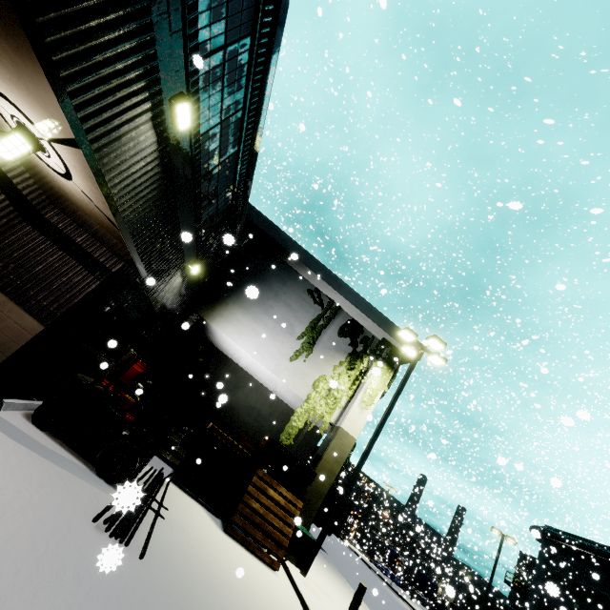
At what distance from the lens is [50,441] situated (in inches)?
237

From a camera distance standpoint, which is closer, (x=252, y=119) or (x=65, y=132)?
(x=65, y=132)

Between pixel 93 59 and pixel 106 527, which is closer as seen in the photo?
pixel 93 59

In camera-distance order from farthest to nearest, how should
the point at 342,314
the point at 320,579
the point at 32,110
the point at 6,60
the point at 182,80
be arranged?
the point at 342,314 > the point at 320,579 > the point at 182,80 > the point at 32,110 > the point at 6,60

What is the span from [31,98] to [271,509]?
35.7ft

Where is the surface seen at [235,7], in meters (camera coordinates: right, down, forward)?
(-1.05, -4.54, 4.64)

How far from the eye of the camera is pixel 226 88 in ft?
18.8

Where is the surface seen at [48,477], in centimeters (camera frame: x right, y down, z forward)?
(-408, 275, 484)

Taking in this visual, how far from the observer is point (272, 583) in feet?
25.6

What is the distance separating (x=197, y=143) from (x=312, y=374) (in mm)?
11090

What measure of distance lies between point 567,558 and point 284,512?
40716 millimetres

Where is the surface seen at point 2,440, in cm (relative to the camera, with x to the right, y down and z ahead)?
(-482, 216, 486)

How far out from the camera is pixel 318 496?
1258 centimetres

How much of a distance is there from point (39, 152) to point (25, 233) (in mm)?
2833

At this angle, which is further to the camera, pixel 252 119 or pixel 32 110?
pixel 252 119

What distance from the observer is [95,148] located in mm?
4129

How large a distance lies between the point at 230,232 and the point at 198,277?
2.13m

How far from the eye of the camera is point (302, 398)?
14.2m

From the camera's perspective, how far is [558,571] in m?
32.2

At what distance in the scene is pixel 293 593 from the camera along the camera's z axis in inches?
327

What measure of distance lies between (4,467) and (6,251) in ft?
13.8

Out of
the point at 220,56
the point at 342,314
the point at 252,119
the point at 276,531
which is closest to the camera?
the point at 220,56

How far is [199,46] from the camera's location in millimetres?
4586
